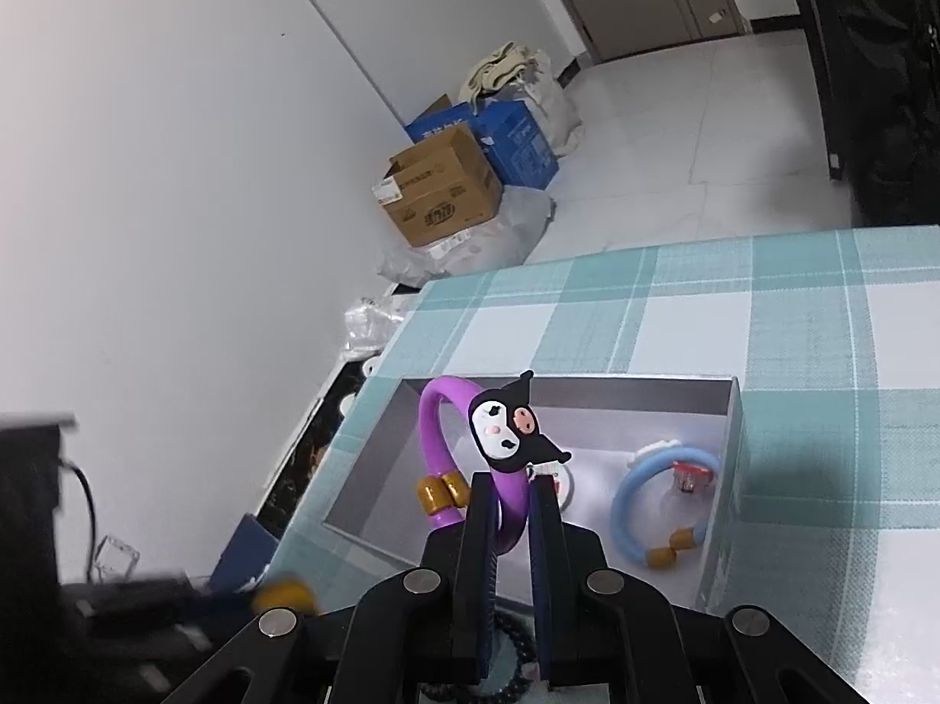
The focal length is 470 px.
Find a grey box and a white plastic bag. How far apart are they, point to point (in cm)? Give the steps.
Grey box: at (601, 418), depth ≈ 21.9 cm
White plastic bag: at (499, 242), depth ≈ 111.4 cm
Gap across the image ≈ 33.2 cm
Depth gap = 111.4 - 21.9 = 89.5 cm
Total distance = √(gap across the image² + depth gap²) = √(33.2² + 89.5²) = 95.5 cm
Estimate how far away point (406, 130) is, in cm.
127.7
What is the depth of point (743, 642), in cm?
5.8
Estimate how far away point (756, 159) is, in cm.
101.7
